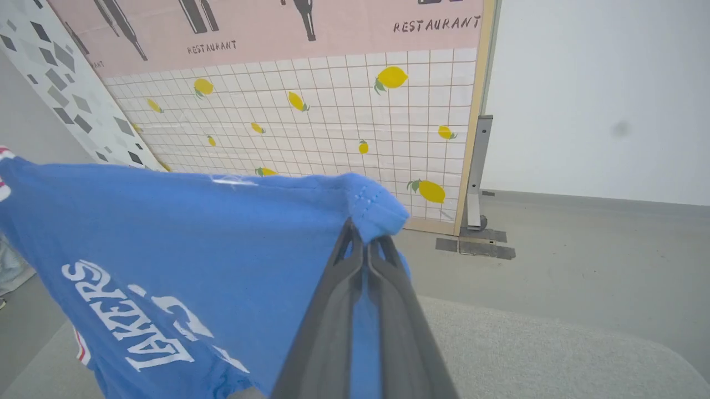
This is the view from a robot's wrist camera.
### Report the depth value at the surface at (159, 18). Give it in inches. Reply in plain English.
The surface at (159, 18) lies at roughly 28.5 inches from the camera.

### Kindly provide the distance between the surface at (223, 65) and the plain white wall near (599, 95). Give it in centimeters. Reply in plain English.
Taking depth into account, the surface at (223, 65) and the plain white wall near (599, 95) are 102.6 centimeters apart.

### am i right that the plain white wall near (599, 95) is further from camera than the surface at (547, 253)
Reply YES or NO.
NO

